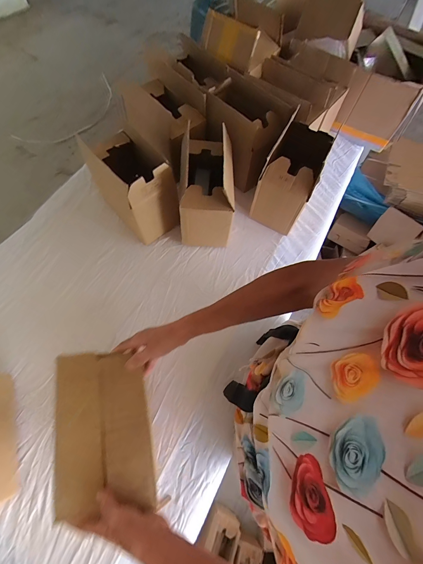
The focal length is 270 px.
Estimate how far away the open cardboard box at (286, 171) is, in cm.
76.2
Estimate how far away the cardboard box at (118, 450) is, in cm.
41.7
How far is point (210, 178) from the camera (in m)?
0.658
